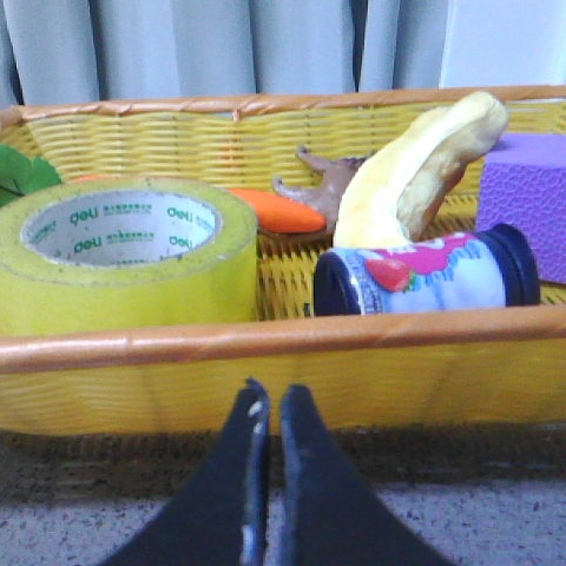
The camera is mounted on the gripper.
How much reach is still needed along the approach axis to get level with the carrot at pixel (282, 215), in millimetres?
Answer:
Estimated 216 millimetres.
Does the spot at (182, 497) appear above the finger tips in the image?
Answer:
No.
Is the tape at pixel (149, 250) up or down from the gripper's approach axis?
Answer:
The gripper should go down.
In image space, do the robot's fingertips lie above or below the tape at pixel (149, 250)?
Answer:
The robot's fingertips appear below the tape at pixel (149, 250) in the image.
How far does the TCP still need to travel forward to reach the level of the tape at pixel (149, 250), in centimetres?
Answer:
Roughly 17.8 centimetres.
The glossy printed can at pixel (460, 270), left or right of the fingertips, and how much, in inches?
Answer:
Looks like 2.9 inches right.
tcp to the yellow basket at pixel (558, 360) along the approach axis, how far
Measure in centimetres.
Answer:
Approx. 4.3 centimetres.
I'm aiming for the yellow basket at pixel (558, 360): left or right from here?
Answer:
That's right.
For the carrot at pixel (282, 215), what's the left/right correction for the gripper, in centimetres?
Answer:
Just about 1.1 centimetres right.
